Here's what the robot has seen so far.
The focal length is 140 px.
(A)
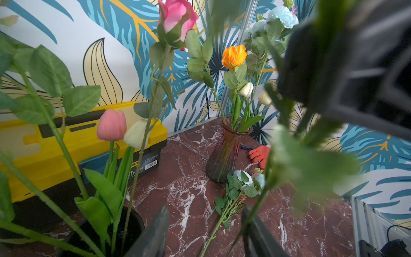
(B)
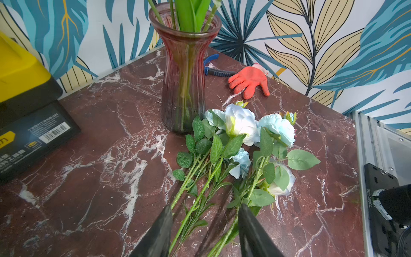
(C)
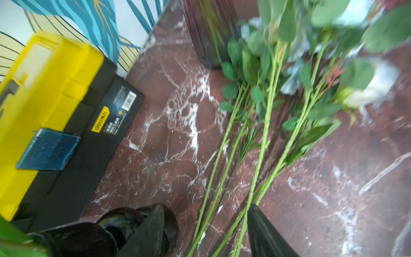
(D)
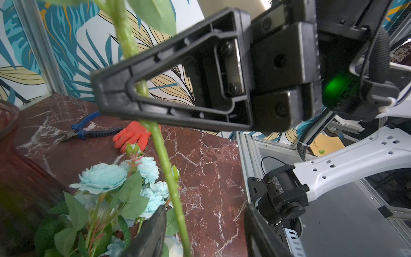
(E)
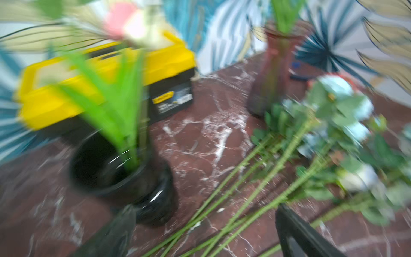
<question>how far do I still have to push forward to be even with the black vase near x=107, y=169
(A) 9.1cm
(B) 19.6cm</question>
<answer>A</answer>
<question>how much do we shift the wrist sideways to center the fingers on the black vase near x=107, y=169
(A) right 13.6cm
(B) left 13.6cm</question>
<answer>B</answer>
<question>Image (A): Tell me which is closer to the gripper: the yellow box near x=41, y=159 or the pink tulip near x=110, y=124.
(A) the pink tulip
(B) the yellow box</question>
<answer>A</answer>
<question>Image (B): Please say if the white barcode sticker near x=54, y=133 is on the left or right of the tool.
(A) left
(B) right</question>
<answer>A</answer>
